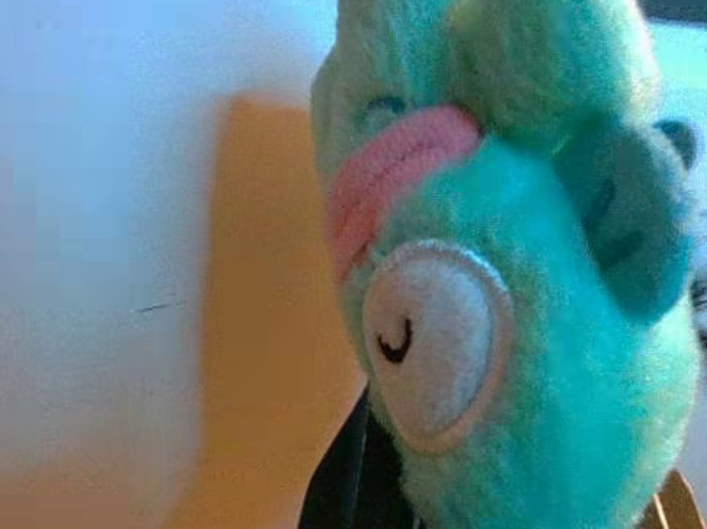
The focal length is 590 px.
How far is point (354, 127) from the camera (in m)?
0.076
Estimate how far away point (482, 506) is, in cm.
5.8
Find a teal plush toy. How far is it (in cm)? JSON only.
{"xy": [527, 342], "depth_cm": 5.7}
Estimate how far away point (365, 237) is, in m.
0.069
